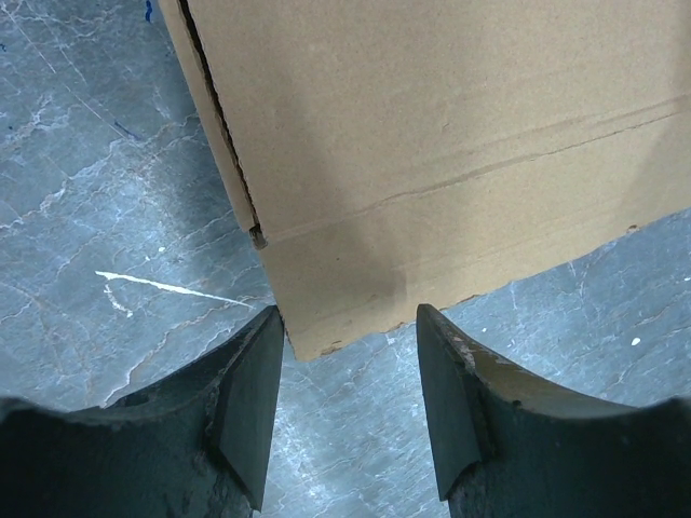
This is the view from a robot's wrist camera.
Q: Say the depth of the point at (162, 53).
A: 152 millimeters
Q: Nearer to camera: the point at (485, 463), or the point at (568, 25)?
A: the point at (485, 463)
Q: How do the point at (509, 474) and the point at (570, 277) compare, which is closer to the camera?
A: the point at (509, 474)
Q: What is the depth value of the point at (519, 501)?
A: 63 millimeters
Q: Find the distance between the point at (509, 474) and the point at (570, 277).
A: 225 millimeters
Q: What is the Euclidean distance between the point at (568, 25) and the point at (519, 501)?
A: 124 millimeters
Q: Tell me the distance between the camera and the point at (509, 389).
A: 76 millimeters
